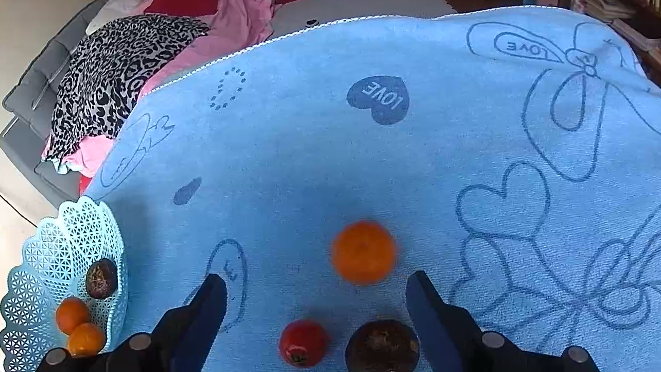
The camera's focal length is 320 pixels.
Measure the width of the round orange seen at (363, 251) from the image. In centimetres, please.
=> 3.9 cm
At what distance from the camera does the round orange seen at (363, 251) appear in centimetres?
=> 18.2 cm
